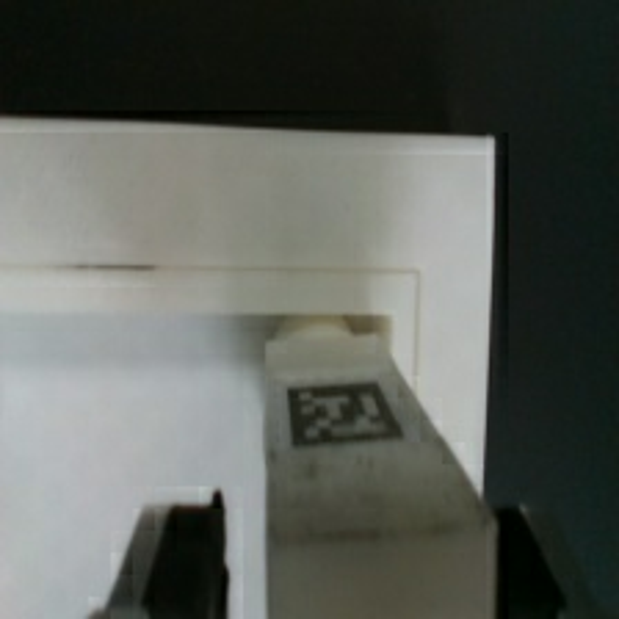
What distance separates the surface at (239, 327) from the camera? 14 centimetres.
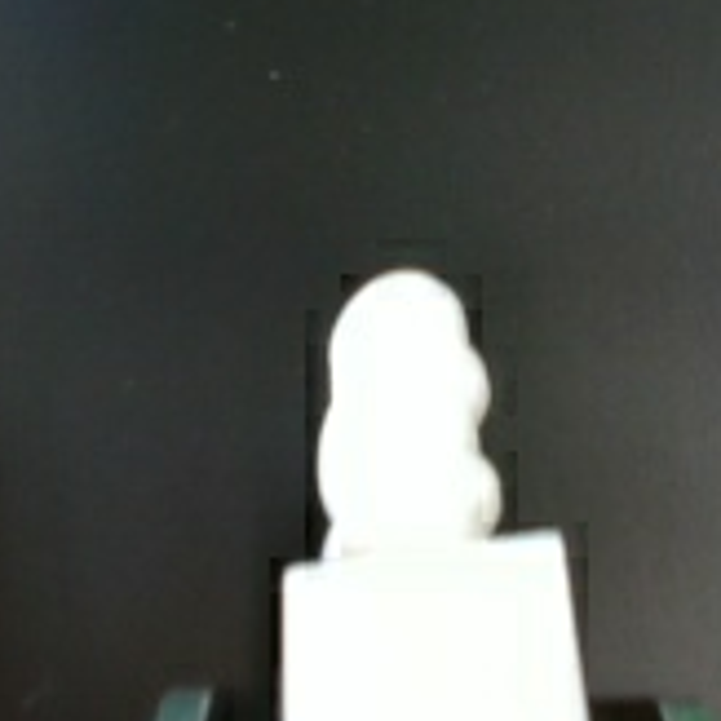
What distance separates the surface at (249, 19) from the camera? 15 centimetres.
